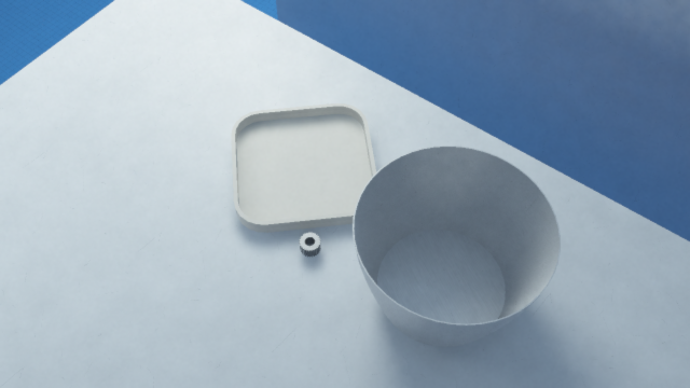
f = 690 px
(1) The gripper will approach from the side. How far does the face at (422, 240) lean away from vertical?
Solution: 90°
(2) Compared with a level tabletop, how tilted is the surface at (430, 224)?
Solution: 72°
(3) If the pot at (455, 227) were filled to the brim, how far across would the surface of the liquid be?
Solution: 23 centimetres
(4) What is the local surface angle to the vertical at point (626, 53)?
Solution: 0°
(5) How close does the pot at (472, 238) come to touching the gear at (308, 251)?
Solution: 8 centimetres
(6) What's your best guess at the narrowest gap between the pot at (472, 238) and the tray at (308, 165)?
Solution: 5 centimetres
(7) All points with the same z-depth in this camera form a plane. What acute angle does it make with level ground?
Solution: 33°
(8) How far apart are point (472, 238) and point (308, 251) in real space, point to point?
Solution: 23 centimetres
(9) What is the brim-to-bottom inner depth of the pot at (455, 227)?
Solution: 15 centimetres
